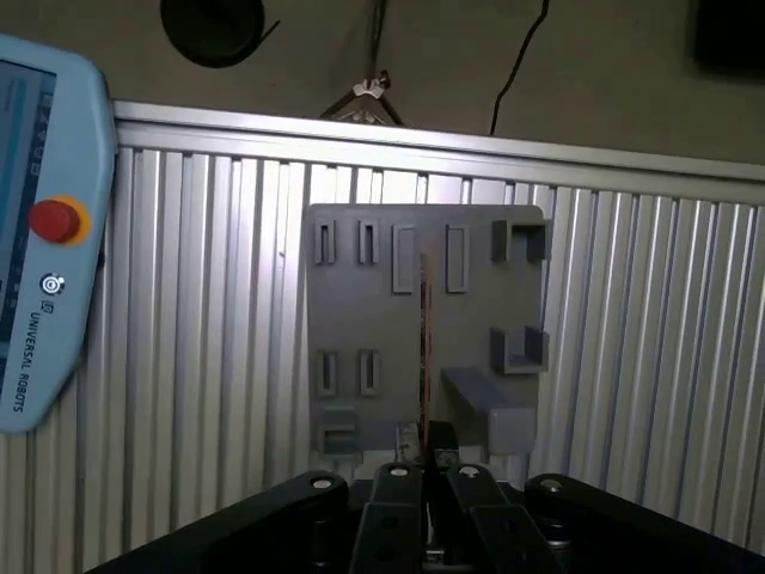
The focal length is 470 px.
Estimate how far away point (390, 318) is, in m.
0.407
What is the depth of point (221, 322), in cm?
40.0
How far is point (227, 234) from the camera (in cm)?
39.4
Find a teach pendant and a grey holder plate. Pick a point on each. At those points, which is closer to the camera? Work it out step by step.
Teach pendant: pixel (36, 239), depth ≈ 34.8 cm
Grey holder plate: pixel (360, 311), depth ≈ 40.3 cm
Depths: 34.8 < 40.3
Answer: teach pendant
